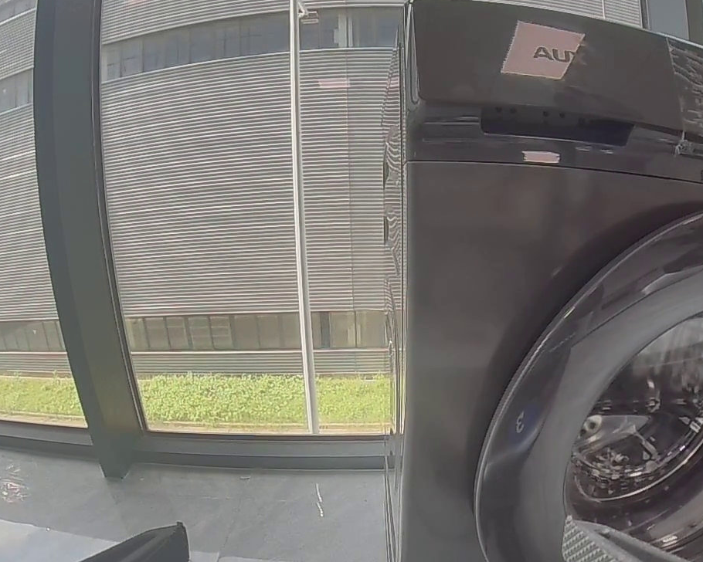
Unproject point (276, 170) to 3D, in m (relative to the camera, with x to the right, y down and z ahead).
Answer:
(-0.170, -0.255, 0.909)

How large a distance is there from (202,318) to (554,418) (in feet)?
2.92

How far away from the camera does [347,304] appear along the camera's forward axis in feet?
3.16

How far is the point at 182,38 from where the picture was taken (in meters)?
0.85

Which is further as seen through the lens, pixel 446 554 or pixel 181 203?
pixel 181 203

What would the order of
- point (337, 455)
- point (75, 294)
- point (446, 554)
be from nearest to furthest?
point (446, 554) → point (75, 294) → point (337, 455)

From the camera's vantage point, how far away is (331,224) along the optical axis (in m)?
0.93

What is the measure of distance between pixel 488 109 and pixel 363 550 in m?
0.80

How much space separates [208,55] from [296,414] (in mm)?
921

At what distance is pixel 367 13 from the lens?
82.5cm

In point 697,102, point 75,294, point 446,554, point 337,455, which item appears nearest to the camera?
point 697,102

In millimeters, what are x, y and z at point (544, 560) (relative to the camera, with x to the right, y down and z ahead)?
(189, 270, 310)

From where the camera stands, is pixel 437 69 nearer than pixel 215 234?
Yes

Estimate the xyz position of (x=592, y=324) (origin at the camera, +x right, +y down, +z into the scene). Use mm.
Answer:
(172, 28, 258)

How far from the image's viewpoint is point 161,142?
90.7 centimetres

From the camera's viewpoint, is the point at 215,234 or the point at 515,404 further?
the point at 215,234

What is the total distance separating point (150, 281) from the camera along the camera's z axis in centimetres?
97.3

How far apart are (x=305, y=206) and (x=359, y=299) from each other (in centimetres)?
25.3

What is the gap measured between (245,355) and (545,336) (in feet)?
2.82

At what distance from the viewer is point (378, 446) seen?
39.24 inches

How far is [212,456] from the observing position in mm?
984

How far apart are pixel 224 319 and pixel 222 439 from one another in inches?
13.91

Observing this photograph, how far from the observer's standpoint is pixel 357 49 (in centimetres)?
84.5
